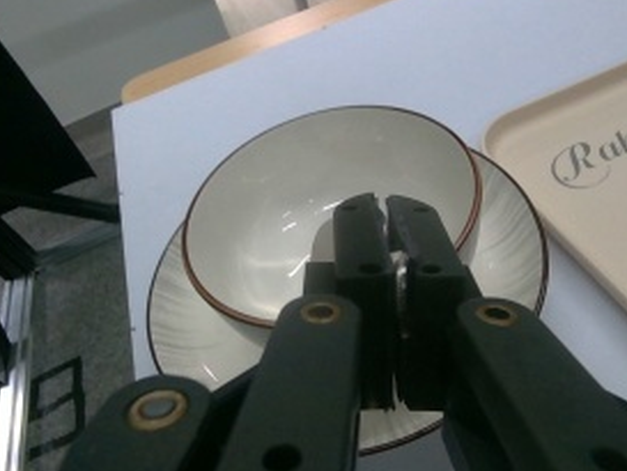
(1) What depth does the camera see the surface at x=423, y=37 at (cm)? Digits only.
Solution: 40.4
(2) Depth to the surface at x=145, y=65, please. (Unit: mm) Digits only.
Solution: 1769
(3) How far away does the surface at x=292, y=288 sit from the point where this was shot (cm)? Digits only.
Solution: 22.8
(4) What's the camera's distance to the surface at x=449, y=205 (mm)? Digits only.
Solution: 196
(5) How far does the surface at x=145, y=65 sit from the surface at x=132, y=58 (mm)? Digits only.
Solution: 48
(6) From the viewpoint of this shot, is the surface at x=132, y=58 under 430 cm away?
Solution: Yes.
